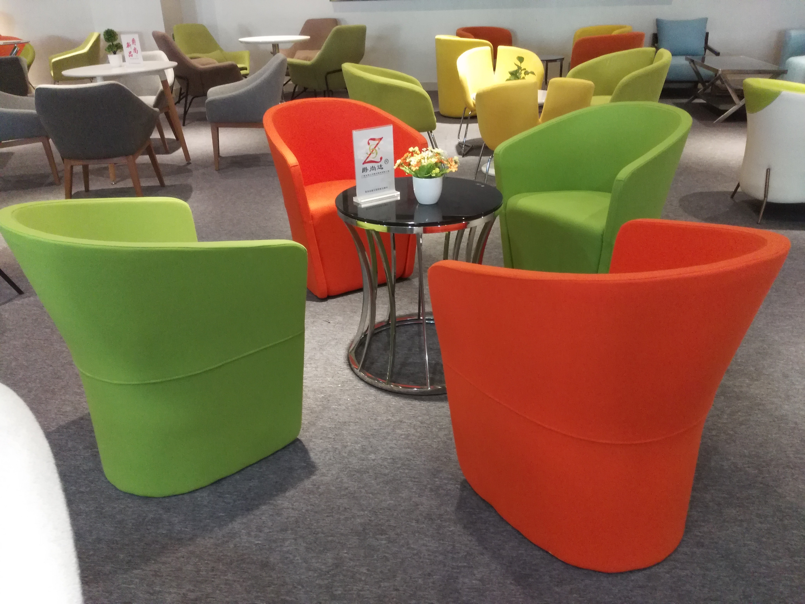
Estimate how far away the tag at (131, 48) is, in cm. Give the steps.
Edges: (129, 33), (134, 64)
Physical span ≈ 22.3 cm
Span in the image = sqrt((134 - 129)^2 + (64 - 33)^2) = 31 px
Focal length ≈ 650 px
Distance = focal length * physical span / span in the image = 650 * 22.3 / 31 = 467.6 cm
